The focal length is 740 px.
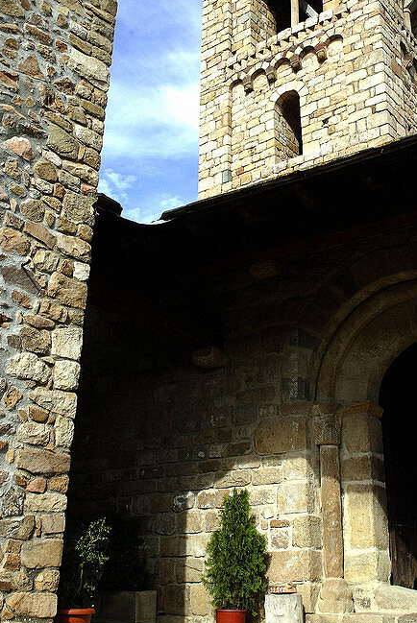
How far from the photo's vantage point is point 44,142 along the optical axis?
487 cm

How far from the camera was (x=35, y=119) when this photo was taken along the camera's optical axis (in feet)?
15.9

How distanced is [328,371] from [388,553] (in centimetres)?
150

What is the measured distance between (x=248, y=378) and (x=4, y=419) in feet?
8.97

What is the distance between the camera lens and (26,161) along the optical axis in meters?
4.74

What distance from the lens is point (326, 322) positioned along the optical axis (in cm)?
638

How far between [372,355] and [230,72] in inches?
262

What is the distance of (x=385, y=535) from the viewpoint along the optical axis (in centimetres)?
612

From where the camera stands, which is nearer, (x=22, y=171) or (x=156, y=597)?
(x=22, y=171)

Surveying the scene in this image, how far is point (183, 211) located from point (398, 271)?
184 centimetres

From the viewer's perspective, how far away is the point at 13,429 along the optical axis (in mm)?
4365

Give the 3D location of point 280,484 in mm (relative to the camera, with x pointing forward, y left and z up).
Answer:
(6189, -587, -1393)

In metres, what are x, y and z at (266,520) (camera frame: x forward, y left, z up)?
(6.21, -0.48, -1.68)

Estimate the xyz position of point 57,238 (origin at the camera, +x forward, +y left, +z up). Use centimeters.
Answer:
(486, 98, 48)

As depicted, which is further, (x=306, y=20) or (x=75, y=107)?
(x=306, y=20)

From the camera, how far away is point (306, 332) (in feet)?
21.1

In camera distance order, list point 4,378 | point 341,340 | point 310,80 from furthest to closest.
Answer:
point 310,80 → point 341,340 → point 4,378

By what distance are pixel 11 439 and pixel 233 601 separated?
257 cm

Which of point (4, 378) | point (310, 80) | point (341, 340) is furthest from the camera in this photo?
point (310, 80)

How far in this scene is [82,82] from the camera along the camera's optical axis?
17.1ft

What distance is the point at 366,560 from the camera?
5934mm

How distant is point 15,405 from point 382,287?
10.6ft
